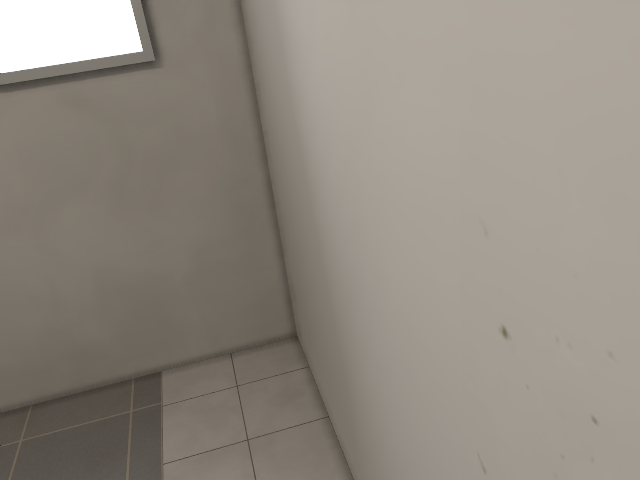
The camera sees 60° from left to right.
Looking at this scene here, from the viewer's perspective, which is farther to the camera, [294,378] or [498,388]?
[294,378]

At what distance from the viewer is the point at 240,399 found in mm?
2105

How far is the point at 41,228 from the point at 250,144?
79.1 cm

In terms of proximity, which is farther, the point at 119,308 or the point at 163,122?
the point at 119,308

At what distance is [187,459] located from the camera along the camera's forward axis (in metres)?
1.874

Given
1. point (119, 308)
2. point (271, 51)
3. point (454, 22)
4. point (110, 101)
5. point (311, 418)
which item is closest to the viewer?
point (454, 22)

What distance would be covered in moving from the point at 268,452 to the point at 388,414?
919mm

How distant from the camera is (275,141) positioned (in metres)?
1.749

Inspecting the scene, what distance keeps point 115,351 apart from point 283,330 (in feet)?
2.250

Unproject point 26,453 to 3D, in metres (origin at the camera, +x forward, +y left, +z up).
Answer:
(1.987, 1.052, -0.765)

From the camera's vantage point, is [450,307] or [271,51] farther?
[271,51]

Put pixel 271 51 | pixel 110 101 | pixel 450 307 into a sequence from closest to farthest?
pixel 450 307 < pixel 271 51 < pixel 110 101

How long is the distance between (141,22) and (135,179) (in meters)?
0.528

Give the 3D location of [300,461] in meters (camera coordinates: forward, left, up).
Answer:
(1.810, 0.064, -0.723)

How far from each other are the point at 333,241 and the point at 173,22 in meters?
1.034

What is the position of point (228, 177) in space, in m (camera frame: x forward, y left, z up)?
(2.047, 0.338, 0.231)

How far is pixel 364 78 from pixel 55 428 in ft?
6.322

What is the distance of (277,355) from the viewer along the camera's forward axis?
91.13 inches

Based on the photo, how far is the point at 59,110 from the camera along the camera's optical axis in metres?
1.807

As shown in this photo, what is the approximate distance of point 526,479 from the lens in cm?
55.7

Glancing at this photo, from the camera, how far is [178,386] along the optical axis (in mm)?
2214

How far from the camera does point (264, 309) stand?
232.2 centimetres

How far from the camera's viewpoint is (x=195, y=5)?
1783 mm
